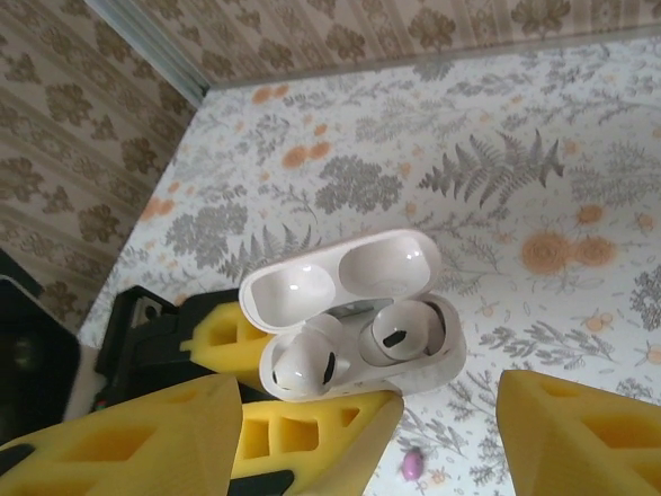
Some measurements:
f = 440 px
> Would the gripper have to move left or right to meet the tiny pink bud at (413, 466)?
right
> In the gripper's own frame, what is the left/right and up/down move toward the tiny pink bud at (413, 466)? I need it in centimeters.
right 4 cm; down 27 cm
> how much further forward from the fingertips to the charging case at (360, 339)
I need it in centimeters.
3 cm
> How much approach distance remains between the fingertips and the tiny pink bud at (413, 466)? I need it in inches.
7 in
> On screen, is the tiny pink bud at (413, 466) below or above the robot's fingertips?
below
